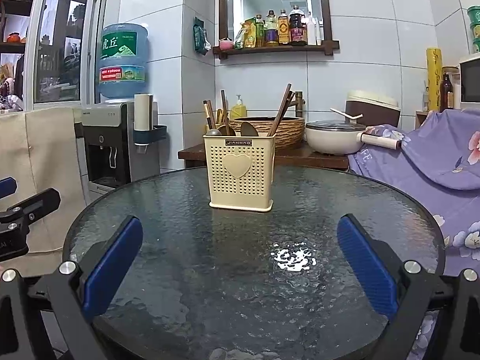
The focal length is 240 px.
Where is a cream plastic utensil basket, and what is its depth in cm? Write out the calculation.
Location: (240, 163)
Opposite edges: (207, 174), (272, 173)
Size in pixels = √((272 - 207)² + (174 - 173)²) = 65 px
Real size ≈ 13.5 cm
Distance = focal length · real size / size in pixels = 240 · 13.5 / 65 = 49.8 cm
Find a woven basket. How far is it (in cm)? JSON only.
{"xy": [290, 130], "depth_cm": 108.3}
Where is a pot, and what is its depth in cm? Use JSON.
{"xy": [327, 137], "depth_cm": 95.8}
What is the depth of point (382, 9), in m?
1.127
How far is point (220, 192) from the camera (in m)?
0.507
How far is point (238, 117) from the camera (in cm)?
146.4
